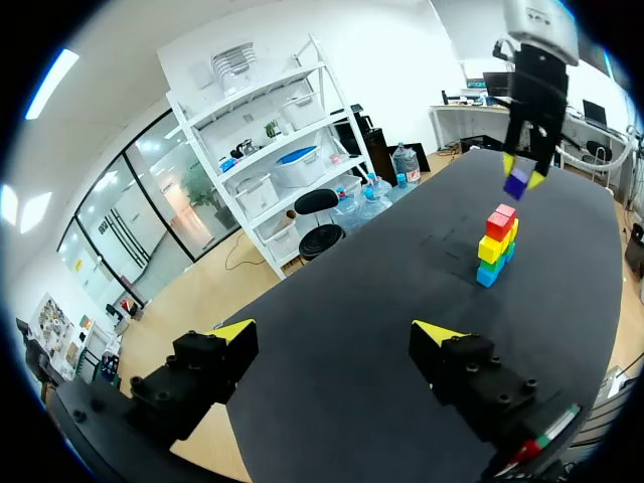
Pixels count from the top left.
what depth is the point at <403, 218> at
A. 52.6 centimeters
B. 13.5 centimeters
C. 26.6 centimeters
A
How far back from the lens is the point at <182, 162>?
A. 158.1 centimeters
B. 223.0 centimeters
B
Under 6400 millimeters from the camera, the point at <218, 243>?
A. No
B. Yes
B
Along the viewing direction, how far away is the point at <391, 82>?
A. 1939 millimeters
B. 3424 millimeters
A
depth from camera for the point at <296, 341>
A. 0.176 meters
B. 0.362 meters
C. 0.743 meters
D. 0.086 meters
B
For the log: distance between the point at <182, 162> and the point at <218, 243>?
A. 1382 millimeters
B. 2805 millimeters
A
